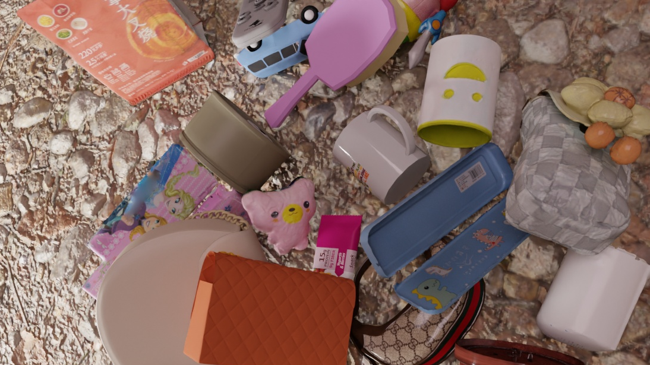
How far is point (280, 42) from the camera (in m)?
0.708
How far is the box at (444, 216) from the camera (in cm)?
57.7
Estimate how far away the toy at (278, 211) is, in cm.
68.6
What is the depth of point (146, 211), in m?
0.665
